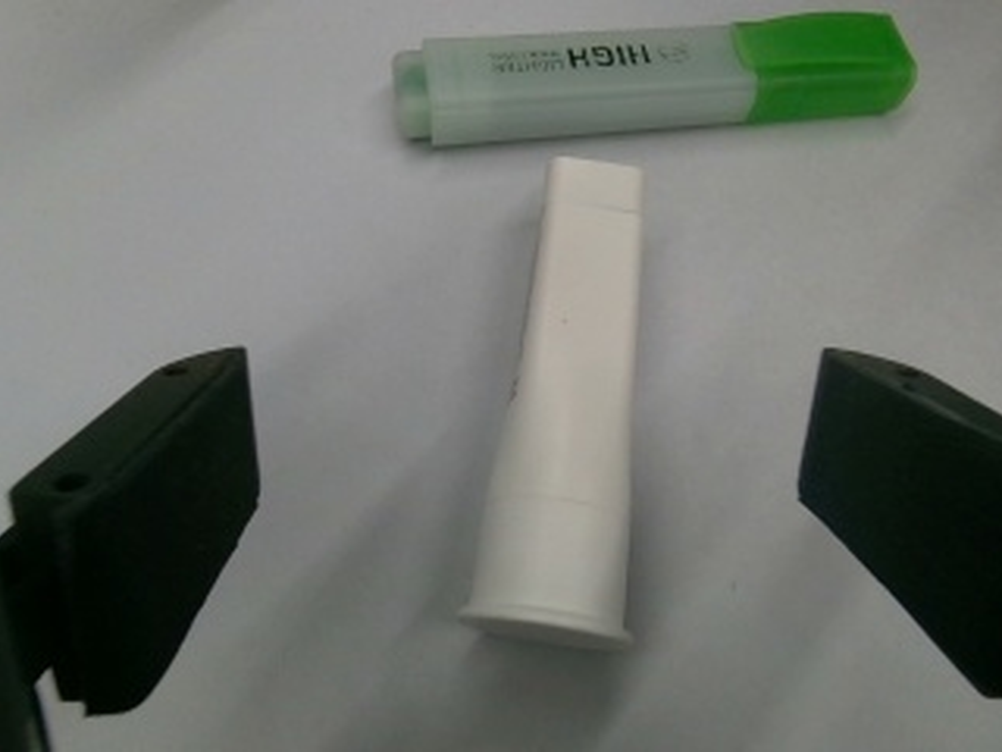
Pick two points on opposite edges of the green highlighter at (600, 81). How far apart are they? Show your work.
True size ≈ 12.2 cm
Endpoints: (395, 95), (914, 60)
Size in pixels = √((914 − 395)² + (95 − 60)²) = 520 px
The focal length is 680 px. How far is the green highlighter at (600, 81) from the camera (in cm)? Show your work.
Depth = focal length × true size ÷ size in pixels = 680 × 12.2 ÷ 520 = 16.0 cm
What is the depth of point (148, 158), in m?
0.159
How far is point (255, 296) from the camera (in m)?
0.145
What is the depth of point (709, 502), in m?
0.129
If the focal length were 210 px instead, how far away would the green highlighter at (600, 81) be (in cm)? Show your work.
Depth = focal length × true size ÷ size in pixels = 210 × 12.2 ÷ 520 = 4.9 cm
